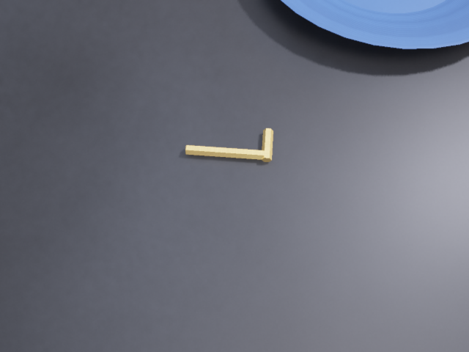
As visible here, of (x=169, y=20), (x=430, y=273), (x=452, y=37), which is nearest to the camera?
(x=430, y=273)

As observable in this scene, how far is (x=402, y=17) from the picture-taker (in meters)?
0.303

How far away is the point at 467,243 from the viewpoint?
243 millimetres

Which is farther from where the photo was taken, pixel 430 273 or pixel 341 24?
pixel 341 24

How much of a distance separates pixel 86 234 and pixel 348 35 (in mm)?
203

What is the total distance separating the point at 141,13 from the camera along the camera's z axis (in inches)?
12.44

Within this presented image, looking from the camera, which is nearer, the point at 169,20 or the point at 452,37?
the point at 452,37

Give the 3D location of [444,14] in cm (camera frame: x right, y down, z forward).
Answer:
(14.5, -11.2, 30.2)

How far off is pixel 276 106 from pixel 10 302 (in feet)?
0.626

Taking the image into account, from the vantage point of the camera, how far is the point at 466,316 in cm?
22.7

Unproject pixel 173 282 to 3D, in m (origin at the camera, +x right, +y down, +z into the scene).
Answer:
(-0.033, 0.058, 0.235)

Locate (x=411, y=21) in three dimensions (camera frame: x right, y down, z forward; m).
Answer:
(0.121, -0.106, 0.299)

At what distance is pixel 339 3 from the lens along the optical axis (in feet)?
1.015

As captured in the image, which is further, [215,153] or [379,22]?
[379,22]

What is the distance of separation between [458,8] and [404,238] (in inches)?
6.84

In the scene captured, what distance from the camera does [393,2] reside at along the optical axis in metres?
0.313

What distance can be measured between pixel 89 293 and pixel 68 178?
0.071 meters

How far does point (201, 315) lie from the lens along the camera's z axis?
228 mm

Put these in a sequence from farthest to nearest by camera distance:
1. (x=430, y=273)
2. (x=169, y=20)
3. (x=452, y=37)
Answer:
(x=169, y=20) → (x=452, y=37) → (x=430, y=273)

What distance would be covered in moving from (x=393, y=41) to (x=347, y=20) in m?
0.035

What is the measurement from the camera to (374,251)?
0.793ft

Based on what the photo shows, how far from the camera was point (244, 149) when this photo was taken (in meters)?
0.262

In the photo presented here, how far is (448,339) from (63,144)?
244mm
